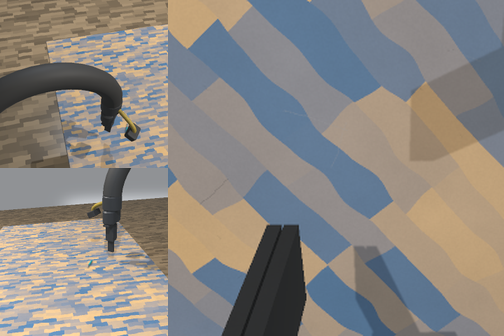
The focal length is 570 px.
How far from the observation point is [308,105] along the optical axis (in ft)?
0.595

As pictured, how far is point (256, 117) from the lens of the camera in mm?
185

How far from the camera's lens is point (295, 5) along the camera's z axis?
169 millimetres

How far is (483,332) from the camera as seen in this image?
213mm

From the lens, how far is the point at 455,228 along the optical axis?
19.5 centimetres

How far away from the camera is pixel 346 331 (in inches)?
8.60
